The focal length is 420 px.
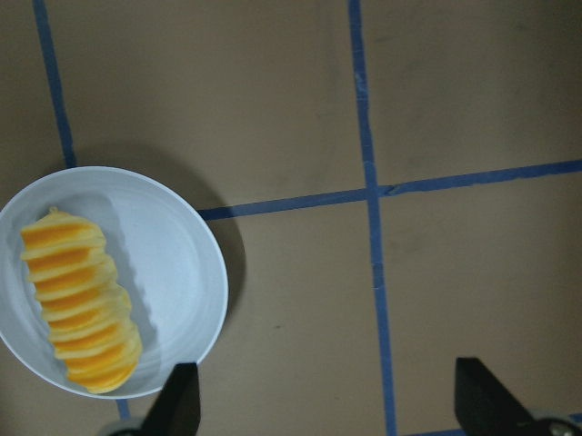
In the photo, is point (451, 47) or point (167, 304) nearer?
point (451, 47)

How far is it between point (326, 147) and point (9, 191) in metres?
0.273

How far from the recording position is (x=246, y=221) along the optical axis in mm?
363

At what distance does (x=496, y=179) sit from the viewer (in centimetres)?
35.5

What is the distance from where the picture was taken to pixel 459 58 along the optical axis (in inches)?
13.27

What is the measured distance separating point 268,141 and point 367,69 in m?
0.098

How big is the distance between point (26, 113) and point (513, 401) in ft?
1.272

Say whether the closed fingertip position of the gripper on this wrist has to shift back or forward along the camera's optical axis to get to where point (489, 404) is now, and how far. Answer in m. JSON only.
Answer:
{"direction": "back", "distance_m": 0.041}

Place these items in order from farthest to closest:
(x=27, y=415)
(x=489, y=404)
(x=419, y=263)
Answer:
1. (x=27, y=415)
2. (x=419, y=263)
3. (x=489, y=404)

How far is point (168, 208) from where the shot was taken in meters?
0.357

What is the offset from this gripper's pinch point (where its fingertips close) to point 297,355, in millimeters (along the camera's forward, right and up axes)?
(225, -7, -68)

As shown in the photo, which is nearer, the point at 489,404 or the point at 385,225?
the point at 489,404

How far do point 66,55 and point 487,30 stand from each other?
1.101 feet

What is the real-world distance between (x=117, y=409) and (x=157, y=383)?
0.069 meters

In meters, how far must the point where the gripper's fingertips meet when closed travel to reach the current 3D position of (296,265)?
0.210

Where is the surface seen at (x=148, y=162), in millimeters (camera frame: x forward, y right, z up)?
(355, -121, 47)

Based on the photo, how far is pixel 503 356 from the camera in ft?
1.262

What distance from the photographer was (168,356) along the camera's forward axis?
37.8 centimetres

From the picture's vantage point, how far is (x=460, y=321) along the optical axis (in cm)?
37.8

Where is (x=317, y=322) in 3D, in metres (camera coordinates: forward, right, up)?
(0.379, 0.022, -0.093)

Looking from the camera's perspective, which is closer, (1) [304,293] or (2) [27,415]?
(1) [304,293]

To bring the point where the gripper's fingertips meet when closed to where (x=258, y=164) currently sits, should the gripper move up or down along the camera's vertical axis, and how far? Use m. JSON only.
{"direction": "up", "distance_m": 0.102}

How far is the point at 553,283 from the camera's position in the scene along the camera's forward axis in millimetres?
372

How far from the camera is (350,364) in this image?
0.386m

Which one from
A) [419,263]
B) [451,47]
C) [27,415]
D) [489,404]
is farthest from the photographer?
[27,415]

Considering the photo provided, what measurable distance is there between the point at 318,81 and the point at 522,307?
0.267 metres

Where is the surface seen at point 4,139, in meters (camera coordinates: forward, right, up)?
(0.351, -0.241, 0.066)
